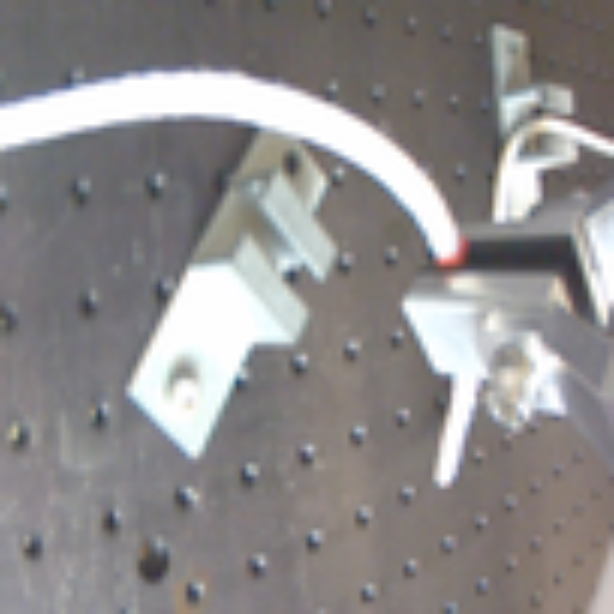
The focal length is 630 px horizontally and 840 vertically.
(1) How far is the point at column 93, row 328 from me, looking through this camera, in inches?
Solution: 7.1 in
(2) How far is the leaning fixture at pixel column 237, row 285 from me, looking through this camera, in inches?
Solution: 7.5 in
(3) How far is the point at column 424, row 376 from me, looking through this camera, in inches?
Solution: 10.6 in
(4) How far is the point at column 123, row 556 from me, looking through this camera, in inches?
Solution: 7.3 in
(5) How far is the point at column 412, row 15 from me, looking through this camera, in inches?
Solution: 10.6 in
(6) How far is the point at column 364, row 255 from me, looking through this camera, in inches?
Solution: 9.7 in
